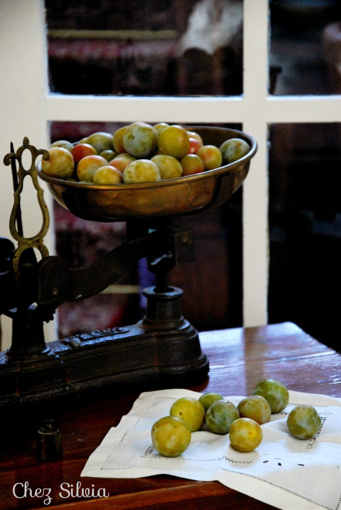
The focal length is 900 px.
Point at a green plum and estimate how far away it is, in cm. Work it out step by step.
Position in the image: (171, 436)
Endpoints: (163, 417), (178, 455)
Size in the image = √((178 - 163)² + (455 - 417)²) = 41 px
True size ≈ 4.1 cm
Distance = focal length · true size / size in the image = 900 · 4.1 / 41 = 90.0 cm
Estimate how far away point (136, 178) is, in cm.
98.8
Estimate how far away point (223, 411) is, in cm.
95.7
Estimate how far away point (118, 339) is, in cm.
108.3
